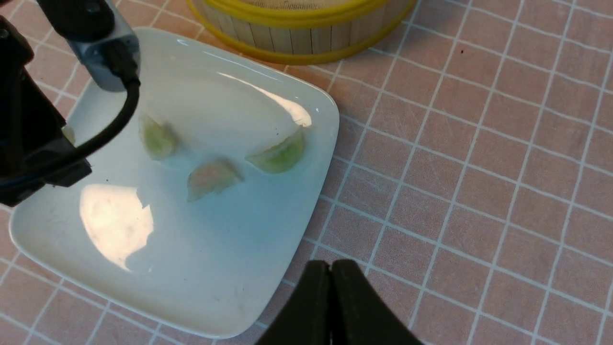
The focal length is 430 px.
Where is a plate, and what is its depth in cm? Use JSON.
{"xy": [186, 260], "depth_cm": 37.2}
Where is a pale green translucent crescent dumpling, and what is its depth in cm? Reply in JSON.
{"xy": [278, 159], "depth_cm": 38.7}
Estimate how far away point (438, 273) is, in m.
0.368
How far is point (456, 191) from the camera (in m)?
0.387
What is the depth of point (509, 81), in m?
0.415
